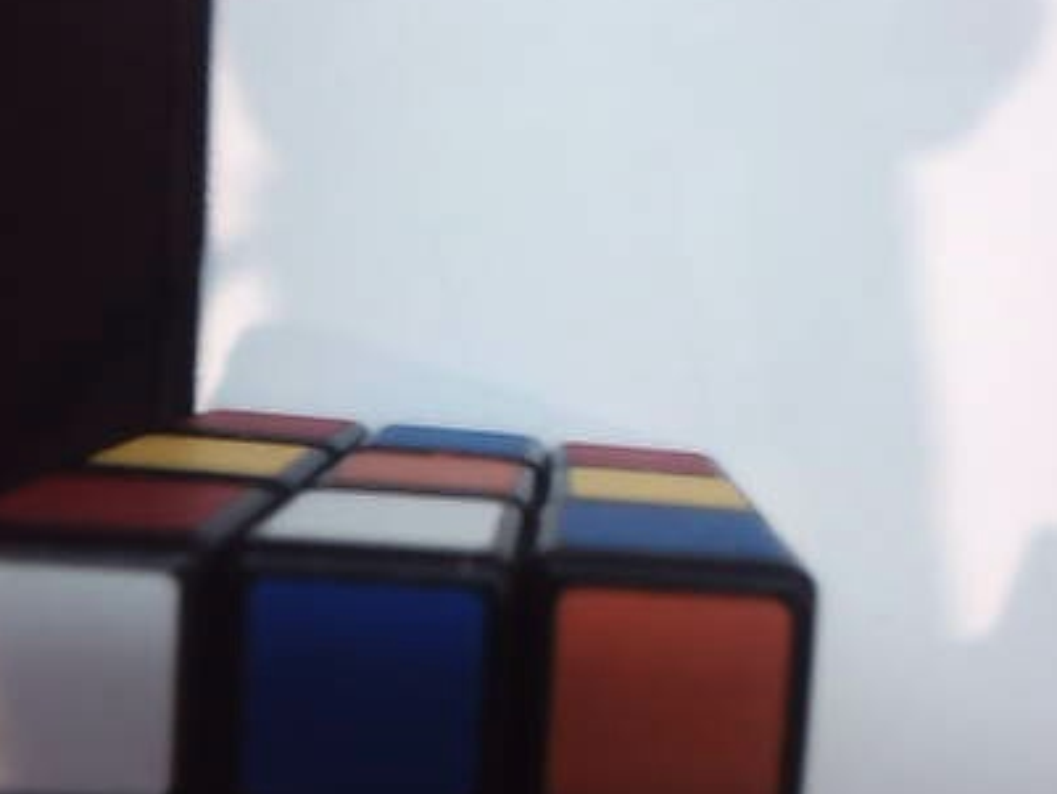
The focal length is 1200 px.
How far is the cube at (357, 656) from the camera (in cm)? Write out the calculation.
True size ≈ 1.7 cm
Edge pixels: (241, 651), (505, 664)
Size in the image = √((505 - 241)² + (664 - 651)²) = 264 px
Depth = focal length · true size / size in the image = 1200 · 1.7 / 264 = 7.7 cm
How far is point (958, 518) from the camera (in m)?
0.135
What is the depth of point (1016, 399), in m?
0.133
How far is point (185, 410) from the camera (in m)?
0.131
